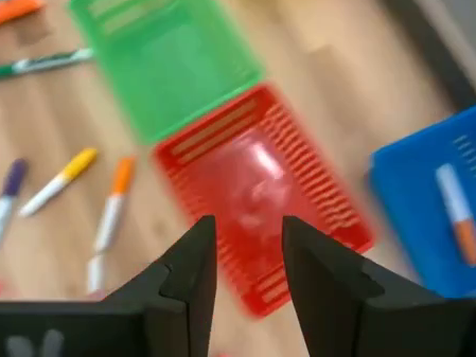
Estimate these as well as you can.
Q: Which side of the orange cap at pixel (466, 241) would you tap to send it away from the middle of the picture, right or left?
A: Left
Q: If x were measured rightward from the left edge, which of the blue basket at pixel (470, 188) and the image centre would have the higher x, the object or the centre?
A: The object
